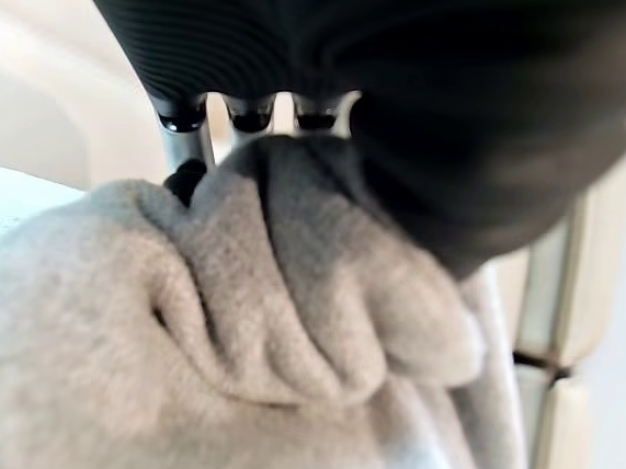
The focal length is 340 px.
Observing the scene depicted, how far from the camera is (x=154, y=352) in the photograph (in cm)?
6.4

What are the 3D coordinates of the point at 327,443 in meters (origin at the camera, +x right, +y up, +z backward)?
(0.003, -0.043, -0.069)

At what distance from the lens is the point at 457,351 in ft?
0.218

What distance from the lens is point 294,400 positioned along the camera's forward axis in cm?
6.7

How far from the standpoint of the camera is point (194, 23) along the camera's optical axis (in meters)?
0.066

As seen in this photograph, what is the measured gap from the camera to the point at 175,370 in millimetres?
65

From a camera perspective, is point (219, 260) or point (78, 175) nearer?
point (219, 260)

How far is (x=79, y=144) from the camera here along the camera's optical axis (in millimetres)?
262

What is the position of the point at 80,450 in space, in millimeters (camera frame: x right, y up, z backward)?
(-38, -35, -54)

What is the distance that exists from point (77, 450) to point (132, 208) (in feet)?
0.151

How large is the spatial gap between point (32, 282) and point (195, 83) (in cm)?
5.9

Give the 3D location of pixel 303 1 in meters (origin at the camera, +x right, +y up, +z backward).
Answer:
(-0.001, 0.033, -0.052)

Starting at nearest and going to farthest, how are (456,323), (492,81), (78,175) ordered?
(492,81) → (456,323) → (78,175)

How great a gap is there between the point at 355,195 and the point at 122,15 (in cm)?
5.6

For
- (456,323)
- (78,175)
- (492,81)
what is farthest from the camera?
(78,175)

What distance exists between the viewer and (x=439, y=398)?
76 mm

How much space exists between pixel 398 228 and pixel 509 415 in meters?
0.056

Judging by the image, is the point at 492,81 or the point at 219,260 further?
the point at 219,260

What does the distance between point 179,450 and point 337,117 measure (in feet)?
0.358

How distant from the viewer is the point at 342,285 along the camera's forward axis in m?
0.066

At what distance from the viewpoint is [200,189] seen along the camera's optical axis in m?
0.078

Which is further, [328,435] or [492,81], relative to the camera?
[328,435]

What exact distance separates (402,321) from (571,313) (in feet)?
2.292
